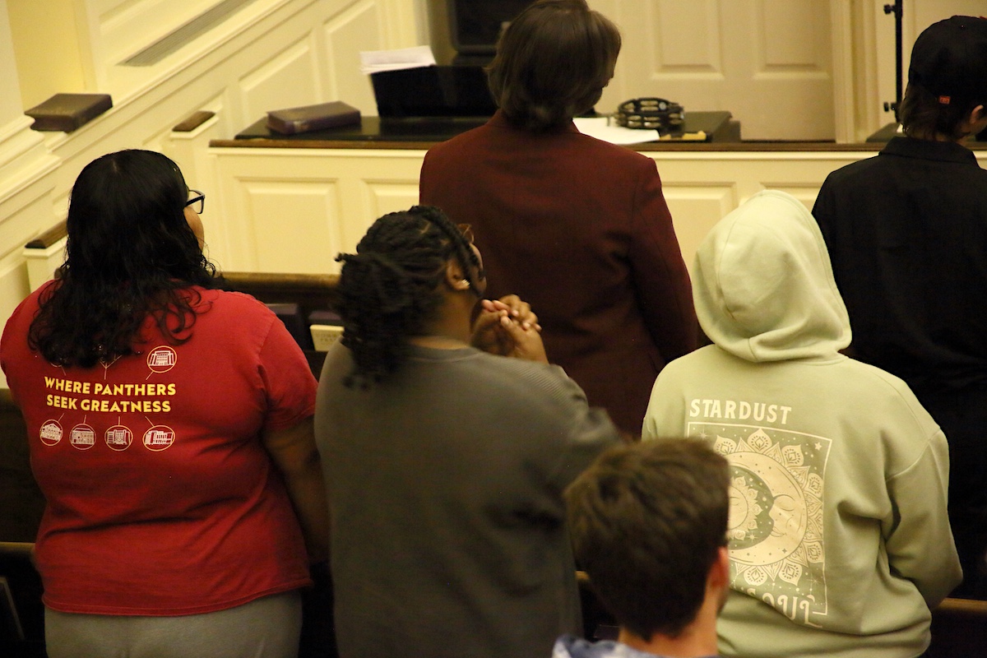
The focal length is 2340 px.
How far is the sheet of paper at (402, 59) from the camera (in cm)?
953.1
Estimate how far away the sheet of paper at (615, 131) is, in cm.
821.9
